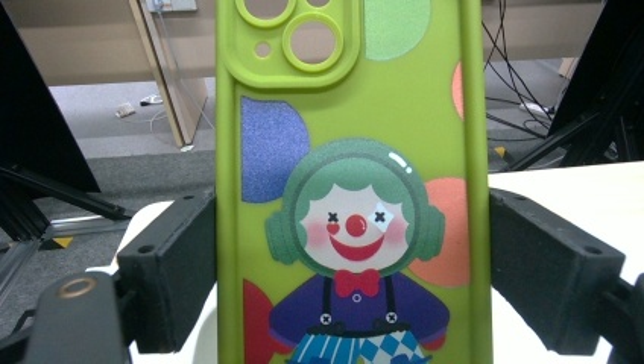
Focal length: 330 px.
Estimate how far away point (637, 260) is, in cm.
26.0
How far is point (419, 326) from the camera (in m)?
0.082
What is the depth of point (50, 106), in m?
0.964
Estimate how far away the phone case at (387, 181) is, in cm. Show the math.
Actual size ≈ 6.6 cm
Endpoints: (216, 181), (485, 181)
Size in pixels = 485 − 216 = 269 px
Depth = focal length × actual size ÷ size in pixels = 330 × 6.6 ÷ 269 = 8.1 cm
